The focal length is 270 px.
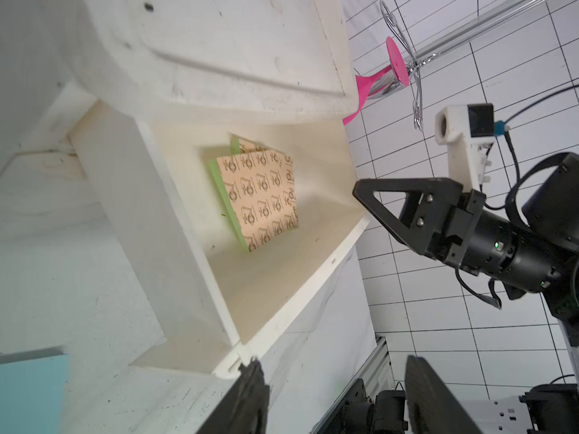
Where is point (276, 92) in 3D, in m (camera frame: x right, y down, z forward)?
(-0.007, -0.076, 0.177)

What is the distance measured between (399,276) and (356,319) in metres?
0.183

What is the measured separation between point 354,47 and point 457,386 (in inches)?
34.97

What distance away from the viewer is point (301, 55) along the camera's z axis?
23.1 cm

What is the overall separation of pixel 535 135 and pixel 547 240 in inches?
21.92

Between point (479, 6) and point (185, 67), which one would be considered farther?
point (479, 6)

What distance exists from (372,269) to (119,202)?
2.500 feet

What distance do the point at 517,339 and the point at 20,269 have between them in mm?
888

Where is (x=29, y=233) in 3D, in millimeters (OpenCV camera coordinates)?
(-223, 14, 273)

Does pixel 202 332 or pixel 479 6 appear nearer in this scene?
pixel 202 332

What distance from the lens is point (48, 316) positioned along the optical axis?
0.888ft

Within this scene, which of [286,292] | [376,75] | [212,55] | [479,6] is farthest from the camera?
[479,6]

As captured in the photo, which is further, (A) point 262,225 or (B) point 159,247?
(A) point 262,225

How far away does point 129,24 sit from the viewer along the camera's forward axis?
10.6 centimetres

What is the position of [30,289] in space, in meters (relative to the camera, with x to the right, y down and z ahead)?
(-0.218, 0.058, 0.267)

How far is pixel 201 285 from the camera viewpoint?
138 mm

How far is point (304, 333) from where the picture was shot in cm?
53.2

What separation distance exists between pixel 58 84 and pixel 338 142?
0.804 feet

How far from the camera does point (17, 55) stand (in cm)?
12.5

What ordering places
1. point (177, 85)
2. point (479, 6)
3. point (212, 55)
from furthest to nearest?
point (479, 6)
point (212, 55)
point (177, 85)

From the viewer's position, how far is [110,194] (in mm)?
155

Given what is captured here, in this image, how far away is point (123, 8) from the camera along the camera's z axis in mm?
105

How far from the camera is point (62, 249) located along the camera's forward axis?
0.289 m
